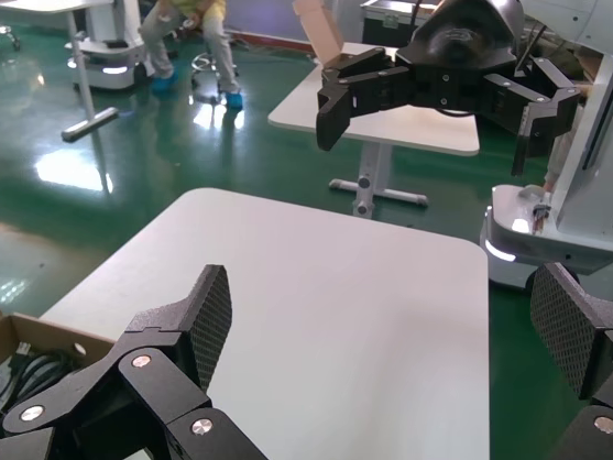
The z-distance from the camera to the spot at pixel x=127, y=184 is 102.4 in.
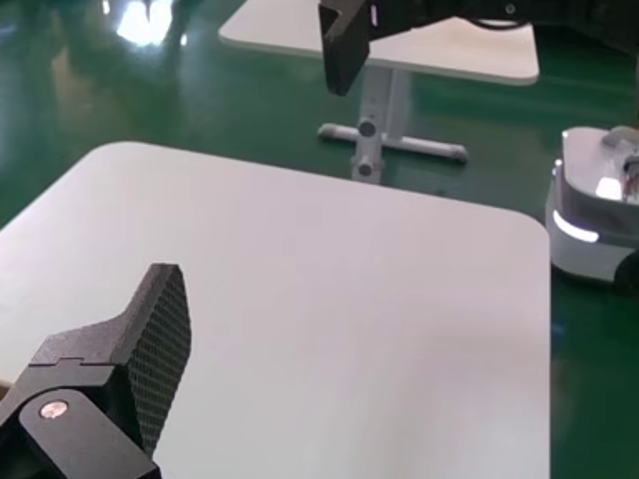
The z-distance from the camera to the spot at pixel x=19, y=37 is 132.4 in.
